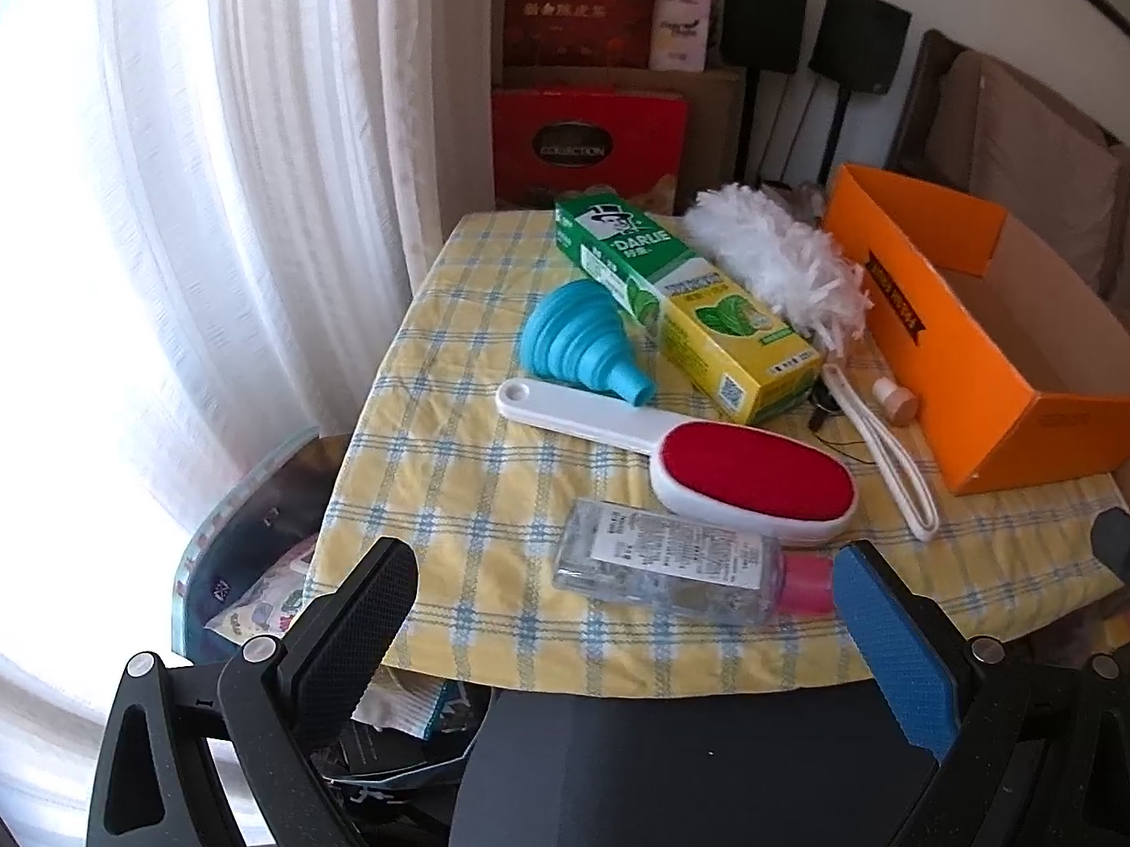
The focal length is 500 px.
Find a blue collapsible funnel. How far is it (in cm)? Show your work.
Position in the image: (571, 339)
Edge pixels: (581, 386), (608, 292)
Span in the image = sqrt((608 - 581)^2 + (386 - 292)^2) = 98 px
True span ≈ 5.5 cm
Depth = focal length * true span / span in the image = 500 * 5.5 / 98 = 28.1 cm
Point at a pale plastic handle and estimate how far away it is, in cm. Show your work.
Position in the image: (602, 419)
Edge pixels: (495, 392), (665, 435)
Span in the image = sqrt((665 - 495)^2 + (435 - 392)^2) = 175 px
True span ≈ 9.5 cm
Depth = focal length * true span / span in the image = 500 * 9.5 / 175 = 27.1 cm
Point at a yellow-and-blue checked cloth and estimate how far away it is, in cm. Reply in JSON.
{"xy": [476, 488], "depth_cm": 24.3}
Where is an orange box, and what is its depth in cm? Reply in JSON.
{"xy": [991, 347], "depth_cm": 21.4}
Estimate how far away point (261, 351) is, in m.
0.369
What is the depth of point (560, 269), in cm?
37.6
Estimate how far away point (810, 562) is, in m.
0.196
